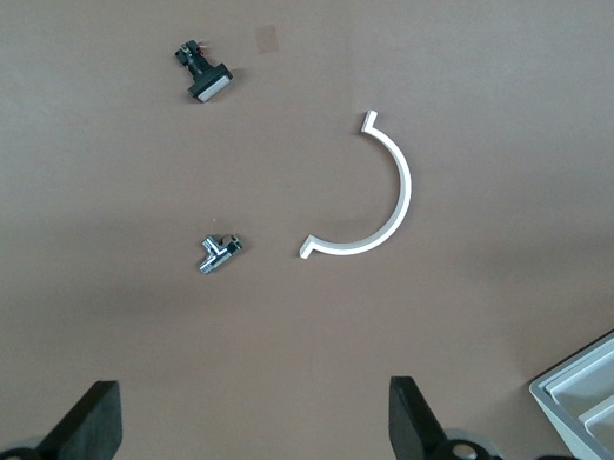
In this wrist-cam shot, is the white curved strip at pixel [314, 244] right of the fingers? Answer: Yes
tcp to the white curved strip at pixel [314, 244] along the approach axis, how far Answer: 0.396 m along the approach axis.
